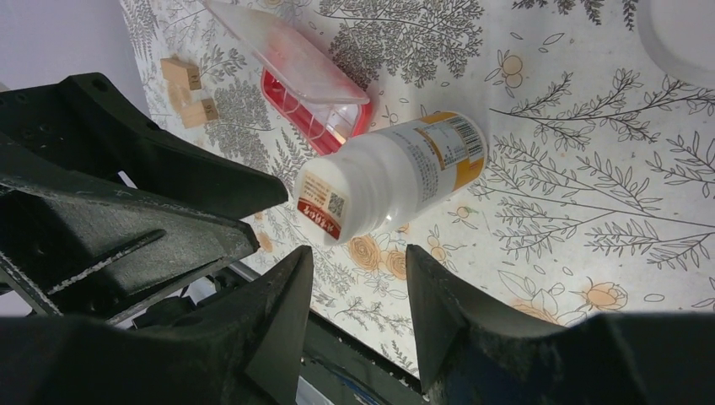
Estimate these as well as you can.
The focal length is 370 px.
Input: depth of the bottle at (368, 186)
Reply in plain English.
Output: Relative to the camera, the bottle at (368, 186) sits at a depth of 15.3 cm.
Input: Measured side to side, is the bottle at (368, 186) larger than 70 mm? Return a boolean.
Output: false
